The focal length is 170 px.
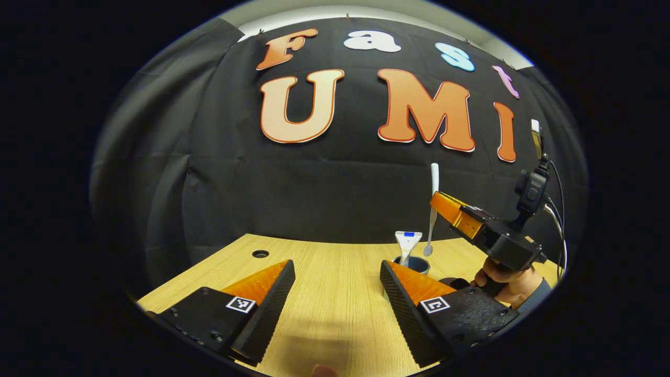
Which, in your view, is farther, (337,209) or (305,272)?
(337,209)

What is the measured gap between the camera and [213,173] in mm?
520

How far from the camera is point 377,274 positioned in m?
0.41

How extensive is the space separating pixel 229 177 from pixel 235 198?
10.0 cm

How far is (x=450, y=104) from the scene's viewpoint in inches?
16.41

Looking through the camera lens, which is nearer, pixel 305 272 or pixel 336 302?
pixel 336 302

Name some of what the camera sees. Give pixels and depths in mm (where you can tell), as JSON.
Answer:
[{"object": "cup", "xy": [415, 264], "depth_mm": 323}, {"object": "worktop", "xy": [335, 283], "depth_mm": 370}, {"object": "toothpaste", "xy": [408, 243], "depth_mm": 298}, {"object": "toothbrush", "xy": [435, 179]}]

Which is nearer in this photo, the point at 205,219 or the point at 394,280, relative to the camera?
the point at 394,280

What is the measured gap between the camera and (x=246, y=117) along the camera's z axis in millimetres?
550

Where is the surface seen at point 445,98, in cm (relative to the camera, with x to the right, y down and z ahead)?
(39.8, -38.3, 41.6)

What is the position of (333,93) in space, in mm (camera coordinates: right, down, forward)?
(-9, -376, 473)

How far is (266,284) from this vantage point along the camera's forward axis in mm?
92

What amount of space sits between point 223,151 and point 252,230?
15.47 inches

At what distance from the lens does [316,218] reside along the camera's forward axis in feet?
1.97

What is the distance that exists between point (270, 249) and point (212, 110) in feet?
2.17

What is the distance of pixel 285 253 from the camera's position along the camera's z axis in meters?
0.51

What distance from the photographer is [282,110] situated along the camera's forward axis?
515 mm

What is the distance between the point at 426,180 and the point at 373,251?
1.111ft
